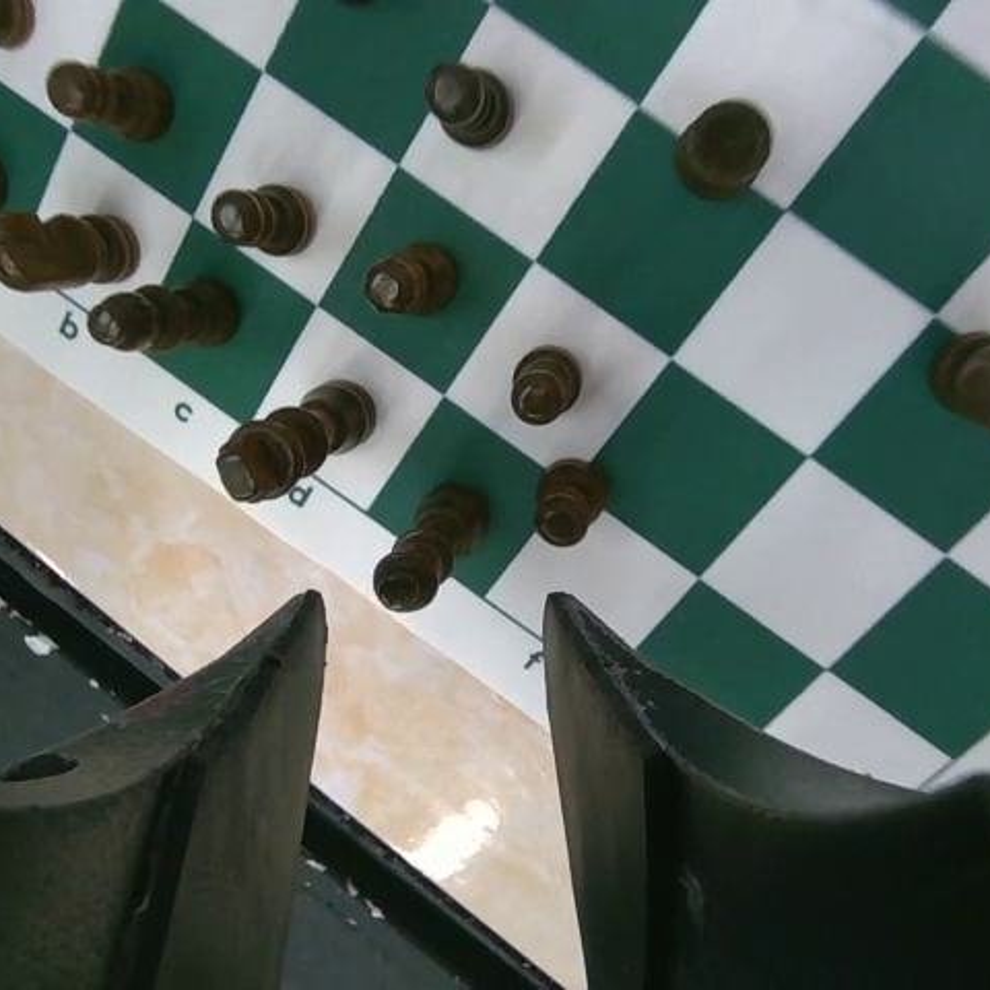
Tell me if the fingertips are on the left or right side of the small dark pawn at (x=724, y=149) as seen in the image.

Left

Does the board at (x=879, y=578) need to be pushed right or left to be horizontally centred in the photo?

Left

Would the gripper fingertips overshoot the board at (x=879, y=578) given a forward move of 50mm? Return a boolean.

True

